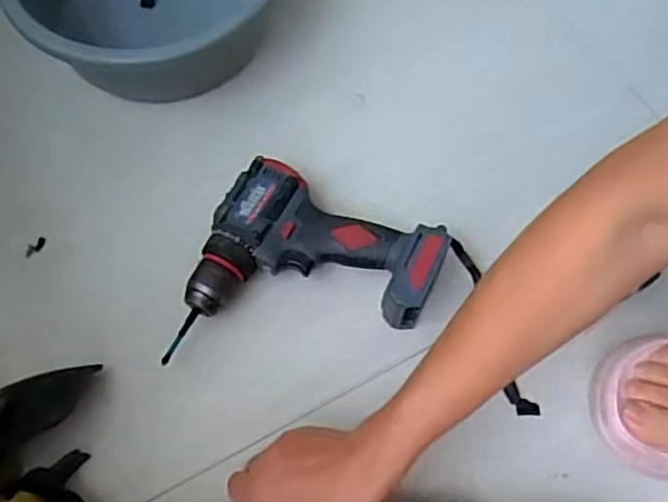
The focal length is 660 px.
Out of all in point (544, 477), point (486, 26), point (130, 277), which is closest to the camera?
point (544, 477)

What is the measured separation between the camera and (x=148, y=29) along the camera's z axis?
72.9 cm

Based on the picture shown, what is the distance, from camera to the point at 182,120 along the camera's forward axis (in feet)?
2.10

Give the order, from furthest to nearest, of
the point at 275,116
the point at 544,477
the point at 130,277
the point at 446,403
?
the point at 275,116, the point at 130,277, the point at 544,477, the point at 446,403

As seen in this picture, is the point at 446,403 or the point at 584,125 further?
the point at 584,125

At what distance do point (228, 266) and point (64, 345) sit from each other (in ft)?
0.51

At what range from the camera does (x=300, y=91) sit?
2.187 feet

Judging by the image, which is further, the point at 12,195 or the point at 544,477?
the point at 12,195

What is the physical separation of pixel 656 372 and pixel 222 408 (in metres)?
0.34

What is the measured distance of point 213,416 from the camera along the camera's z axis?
0.54 meters

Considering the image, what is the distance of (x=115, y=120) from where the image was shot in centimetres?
63.7

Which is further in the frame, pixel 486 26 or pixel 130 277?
pixel 486 26

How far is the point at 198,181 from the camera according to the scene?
622 mm

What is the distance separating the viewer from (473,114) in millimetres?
693

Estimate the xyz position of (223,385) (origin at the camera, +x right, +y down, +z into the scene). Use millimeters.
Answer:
(-94, 114, 550)

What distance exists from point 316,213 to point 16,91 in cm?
31.7

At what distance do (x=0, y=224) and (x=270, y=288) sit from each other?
26.5 centimetres

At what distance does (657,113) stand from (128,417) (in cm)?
59.5

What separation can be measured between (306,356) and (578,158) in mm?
336

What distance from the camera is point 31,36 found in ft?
1.90

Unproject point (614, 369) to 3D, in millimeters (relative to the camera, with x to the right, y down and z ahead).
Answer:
(224, 95, 540)

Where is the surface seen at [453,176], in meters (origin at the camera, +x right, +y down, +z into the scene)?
(0.115, -0.072, 0.650)

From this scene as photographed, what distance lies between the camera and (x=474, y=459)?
52.2 centimetres
